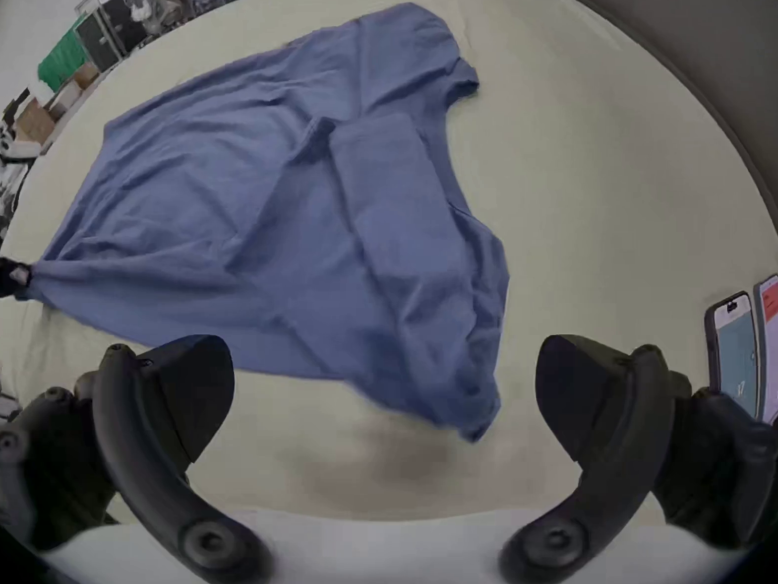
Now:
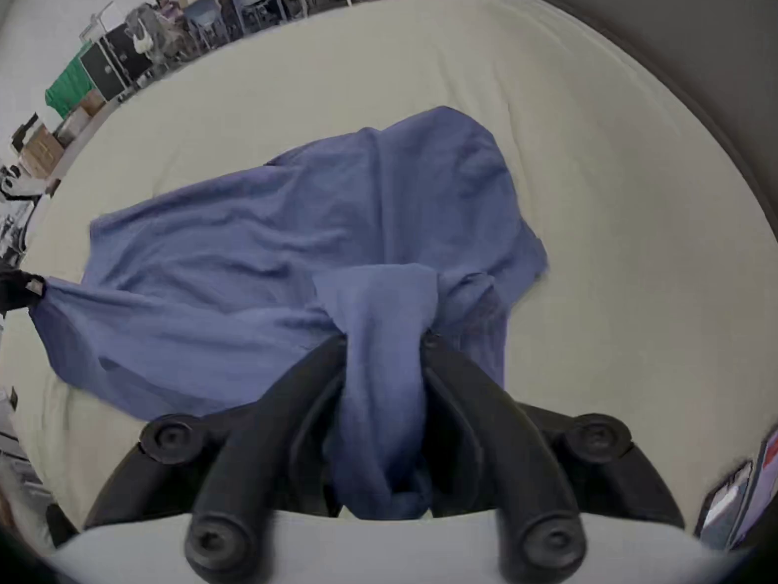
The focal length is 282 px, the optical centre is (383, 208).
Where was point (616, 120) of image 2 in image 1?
[554, 34]
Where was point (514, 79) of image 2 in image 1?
[474, 9]
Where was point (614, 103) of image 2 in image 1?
[556, 26]
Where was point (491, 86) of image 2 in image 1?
[454, 12]
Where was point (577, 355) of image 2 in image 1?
[509, 130]
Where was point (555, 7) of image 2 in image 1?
out of view
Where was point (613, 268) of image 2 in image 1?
[537, 94]
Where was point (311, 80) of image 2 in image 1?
[314, 12]
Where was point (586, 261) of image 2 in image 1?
[514, 88]
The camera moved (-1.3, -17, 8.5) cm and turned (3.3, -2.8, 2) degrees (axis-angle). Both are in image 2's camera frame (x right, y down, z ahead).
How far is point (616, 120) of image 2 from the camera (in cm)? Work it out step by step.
In image 1: (554, 34)
Lens distortion: too large to triangulate
Depth by eye ≈ 28.2 cm
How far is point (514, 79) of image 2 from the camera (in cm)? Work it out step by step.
In image 1: (474, 9)
Lens distortion: too large to triangulate
Depth by eye ≈ 36.6 cm
